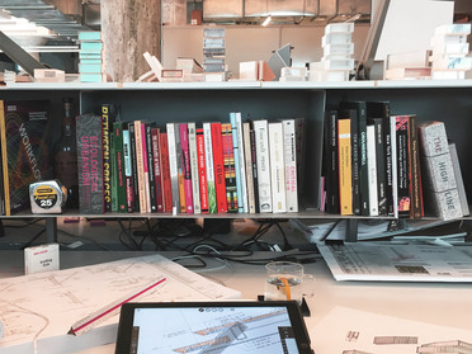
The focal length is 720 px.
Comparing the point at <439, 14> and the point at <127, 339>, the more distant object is the point at <439, 14>.
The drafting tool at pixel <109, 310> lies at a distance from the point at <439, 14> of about 1.00 metres.
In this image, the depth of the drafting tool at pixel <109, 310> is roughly 1.23 metres.
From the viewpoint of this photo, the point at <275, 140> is 1.49 metres away.
